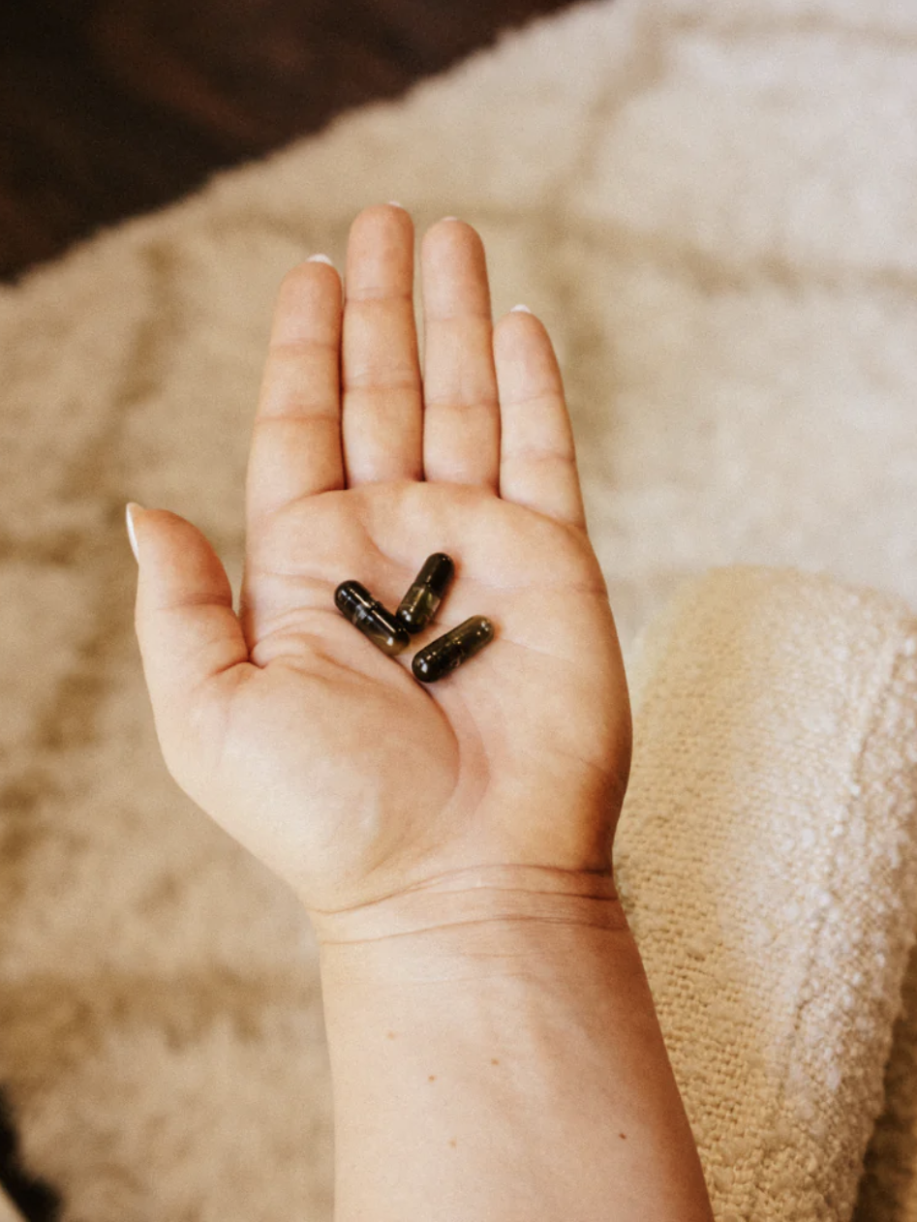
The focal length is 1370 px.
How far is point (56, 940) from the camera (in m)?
0.424
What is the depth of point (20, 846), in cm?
44.0
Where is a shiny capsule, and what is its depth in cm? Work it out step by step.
Position in the image: (452, 649)
Endpoints: (414, 675), (492, 624)
Apparent size = √((492 - 414)² + (675 - 624)²) = 93 px
True size ≈ 2.1 cm
Depth = focal length · true size / apparent size = 1370 · 2.1 / 93 = 30.9 cm
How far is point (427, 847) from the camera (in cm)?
29.4
